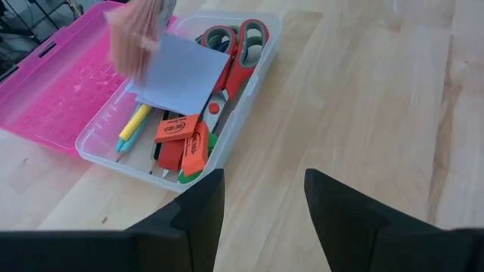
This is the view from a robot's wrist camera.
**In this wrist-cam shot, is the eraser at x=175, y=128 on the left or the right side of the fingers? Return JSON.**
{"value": "left"}

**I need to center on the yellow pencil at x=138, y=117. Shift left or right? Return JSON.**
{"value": "left"}

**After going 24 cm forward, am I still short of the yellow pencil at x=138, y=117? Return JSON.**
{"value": false}

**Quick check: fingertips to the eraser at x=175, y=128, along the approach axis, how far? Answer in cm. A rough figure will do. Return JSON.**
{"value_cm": 11}

